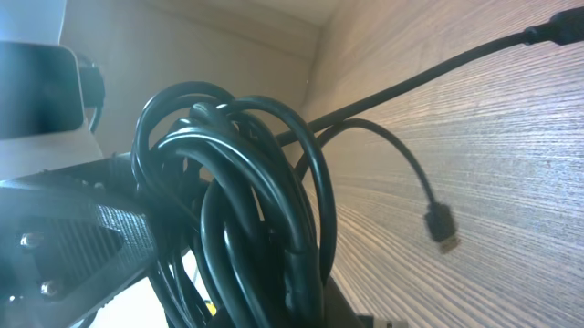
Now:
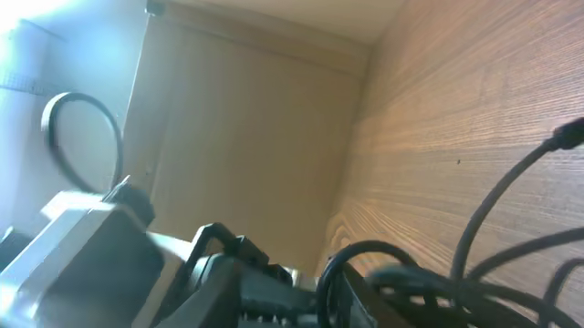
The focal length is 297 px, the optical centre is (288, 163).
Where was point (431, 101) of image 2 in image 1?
[374, 80]
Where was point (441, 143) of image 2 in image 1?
[381, 122]
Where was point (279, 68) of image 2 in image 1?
[226, 46]
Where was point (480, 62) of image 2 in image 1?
[419, 38]
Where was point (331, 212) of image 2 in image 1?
hidden
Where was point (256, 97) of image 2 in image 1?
[202, 76]
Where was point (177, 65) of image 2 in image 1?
[110, 37]
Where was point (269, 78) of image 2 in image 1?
[216, 56]
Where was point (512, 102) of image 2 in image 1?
[446, 78]
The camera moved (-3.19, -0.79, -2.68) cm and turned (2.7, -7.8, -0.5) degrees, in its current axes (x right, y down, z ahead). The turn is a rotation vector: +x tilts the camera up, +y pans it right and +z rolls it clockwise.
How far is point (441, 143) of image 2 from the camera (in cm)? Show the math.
In image 1: (381, 122)
Lens distortion: small
Corrected for the turn = (381, 122) rotated by (-2.7, 7.8, 0.5) degrees = (427, 135)
Disparity in x = 427 - 441 = -14 px
Pixels from centre = 427 - 288 = 139 px
Depth = (focal length * move right - pixels from centre * move ahead) / disparity = (297 * (-3.19) - 139 * (-2.68)) / (-14) = (-947.43 - (-372.52)) / (-14) = -574.91 / (-14) = 41.1 cm
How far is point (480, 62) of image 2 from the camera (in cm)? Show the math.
In image 1: (419, 38)
Lens distortion: small
Corrected for the turn = (419, 38) rotated by (-2.7, 7.8, 0.5) degrees = (469, 47)
Disparity in y = 47 - 62 = -15 px
Pixels from centre = 47 - 163 = -116 px
Depth = (focal length * move down - pixels from centre * move ahead) / disparity = (297 * (-0.79) - (-116) * (-2.68)) / (-15) = (-234.63 - 310.88) / (-15) = -545.51 / (-15) = 36.4 cm
